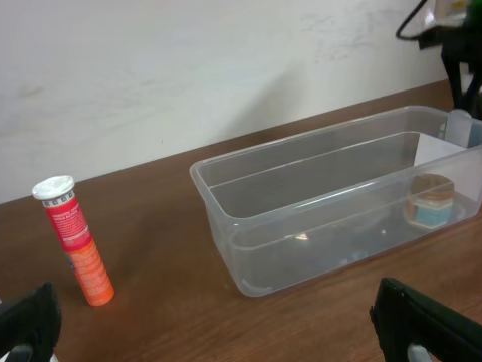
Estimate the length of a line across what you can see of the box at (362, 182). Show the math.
Physical span ≈ 15.6 cm
Opposite edges: (342, 124), (385, 249)
Apparent span = √((385 − 342)² + (249 − 124)²) = 132 px
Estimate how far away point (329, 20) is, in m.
0.680
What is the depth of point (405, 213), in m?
0.328
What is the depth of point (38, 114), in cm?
55.1
